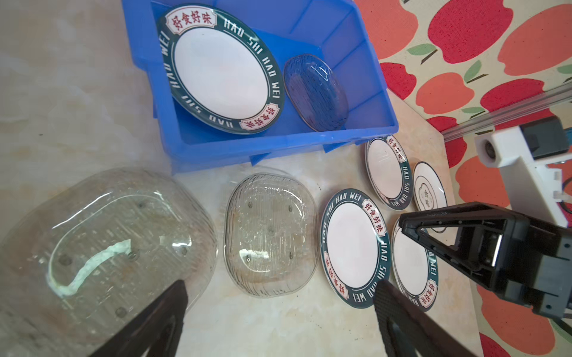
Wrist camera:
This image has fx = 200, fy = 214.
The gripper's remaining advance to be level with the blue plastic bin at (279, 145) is 12.9 cm.
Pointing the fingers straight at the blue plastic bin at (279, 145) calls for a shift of 0.0 cm to the left and 2.3 cm up.
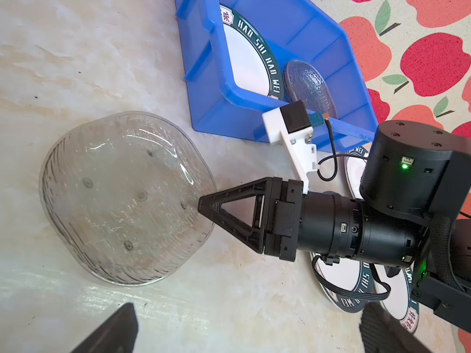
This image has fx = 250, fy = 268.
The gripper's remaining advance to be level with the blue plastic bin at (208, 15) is 22.5 cm.
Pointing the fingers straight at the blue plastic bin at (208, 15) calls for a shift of 3.8 cm to the left and 11.0 cm up.
